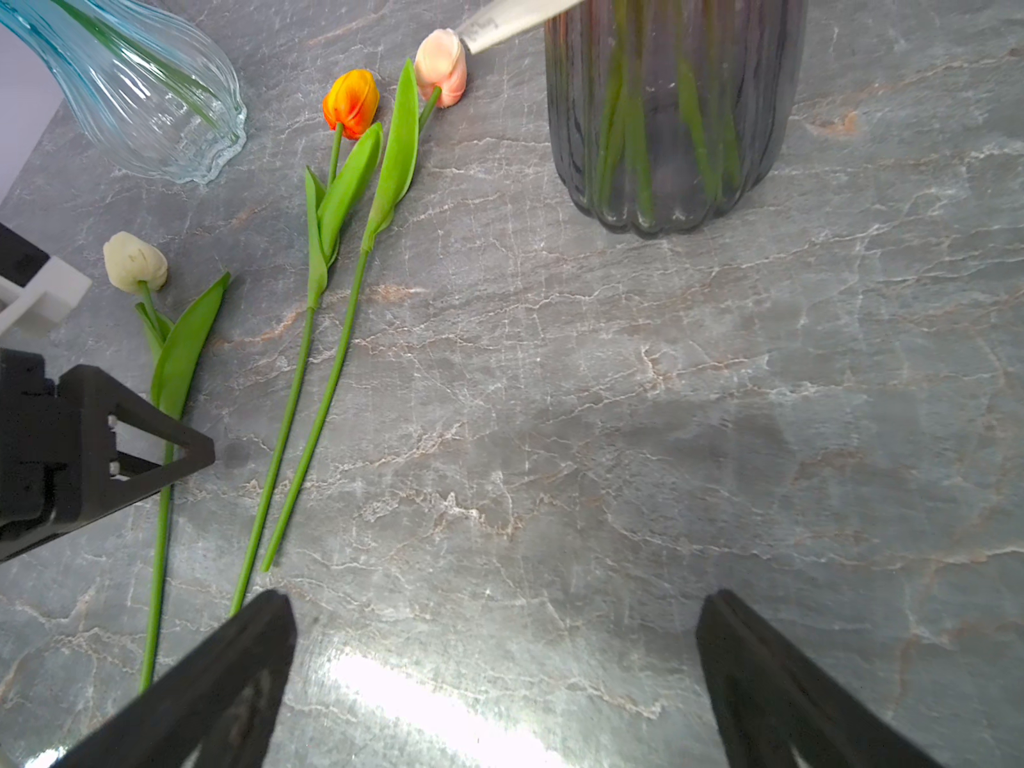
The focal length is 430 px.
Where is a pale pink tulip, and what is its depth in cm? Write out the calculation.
Location: (439, 57)
Opposite edges: (415, 68), (466, 68)
Apparent size = 466 − 415 = 51 px
True size ≈ 3.3 cm
Depth = focal length × true size ÷ apparent size = 430 × 3.3 ÷ 51 = 27.8 cm
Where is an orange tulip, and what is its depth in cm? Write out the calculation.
Location: (349, 105)
Opposite edges: (341, 124), (368, 71)
Apparent size = √((368 − 341)² + (124 − 71)²) = 59 px
True size ≈ 4.3 cm
Depth = focal length × true size ÷ apparent size = 430 × 4.3 ÷ 59 = 31.3 cm
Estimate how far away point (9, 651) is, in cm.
27.2
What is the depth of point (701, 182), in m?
0.18
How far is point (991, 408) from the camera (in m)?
0.15
